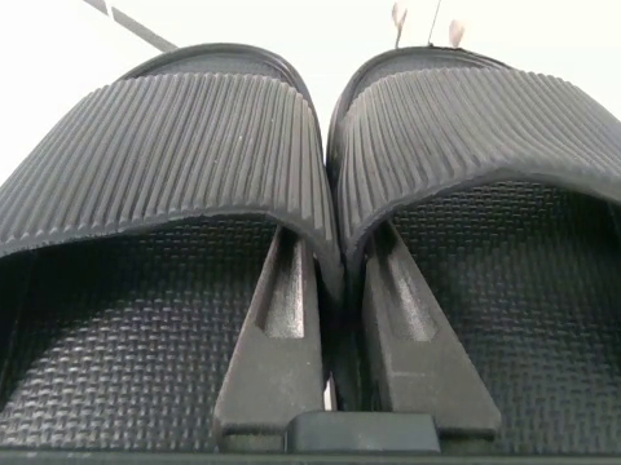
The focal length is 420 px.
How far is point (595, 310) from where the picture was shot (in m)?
0.109

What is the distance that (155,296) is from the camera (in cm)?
10.7

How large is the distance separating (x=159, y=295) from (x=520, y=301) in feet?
0.307

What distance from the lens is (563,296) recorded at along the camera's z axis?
11.2 cm

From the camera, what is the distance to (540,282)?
114 mm

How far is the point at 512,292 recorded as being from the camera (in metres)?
0.113

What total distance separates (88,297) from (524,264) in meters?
0.114

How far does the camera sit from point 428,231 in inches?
4.66

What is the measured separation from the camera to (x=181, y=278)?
0.357ft

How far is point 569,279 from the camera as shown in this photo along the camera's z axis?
114 millimetres

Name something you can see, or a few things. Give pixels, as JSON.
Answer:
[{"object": "black ribbed rubber slippers", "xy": [189, 168]}]

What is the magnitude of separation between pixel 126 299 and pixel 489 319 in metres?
0.092

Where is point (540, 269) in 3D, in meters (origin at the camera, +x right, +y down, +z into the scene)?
(0.063, 0.010, 0.116)

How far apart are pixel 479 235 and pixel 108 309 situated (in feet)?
0.326

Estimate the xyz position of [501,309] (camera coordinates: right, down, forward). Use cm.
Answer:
(4.9, 2.0, 11.0)
